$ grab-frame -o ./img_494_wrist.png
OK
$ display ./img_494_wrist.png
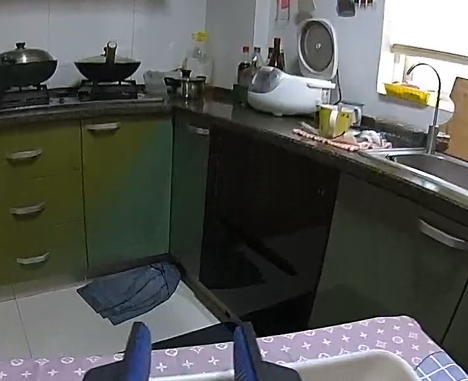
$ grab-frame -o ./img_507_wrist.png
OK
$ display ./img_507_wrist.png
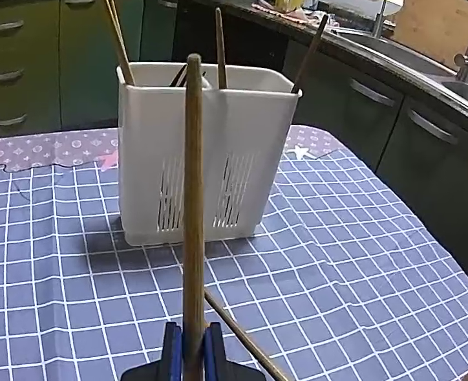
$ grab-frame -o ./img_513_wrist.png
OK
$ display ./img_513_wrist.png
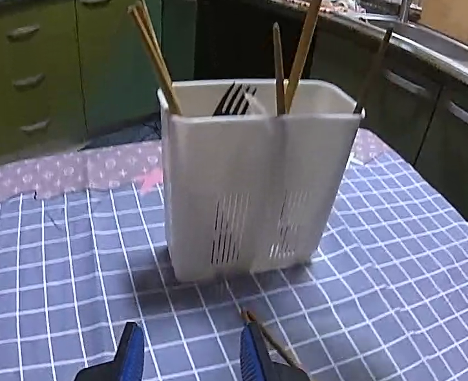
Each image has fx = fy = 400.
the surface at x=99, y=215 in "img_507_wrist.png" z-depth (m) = 0.4
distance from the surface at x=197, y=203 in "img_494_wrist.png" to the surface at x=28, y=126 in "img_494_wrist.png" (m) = 0.7
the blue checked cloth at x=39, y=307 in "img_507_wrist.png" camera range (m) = 0.3
